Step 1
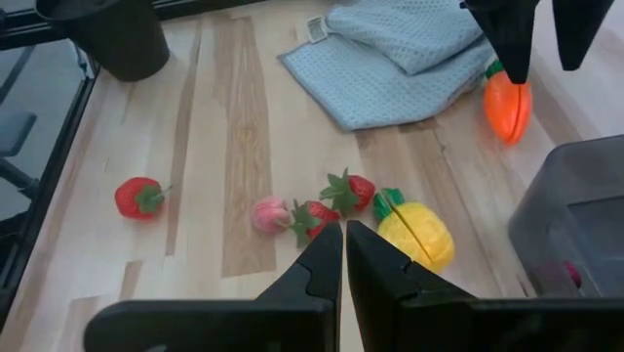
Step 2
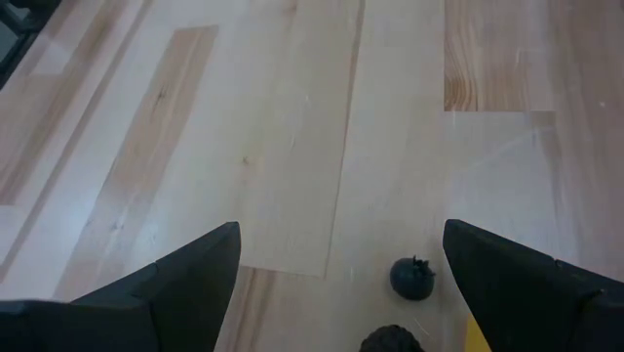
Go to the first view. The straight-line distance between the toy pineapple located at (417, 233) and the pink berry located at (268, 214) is 0.116m.
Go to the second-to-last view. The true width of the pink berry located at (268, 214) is 0.031m.
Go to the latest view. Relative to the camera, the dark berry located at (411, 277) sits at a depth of 0.112m.
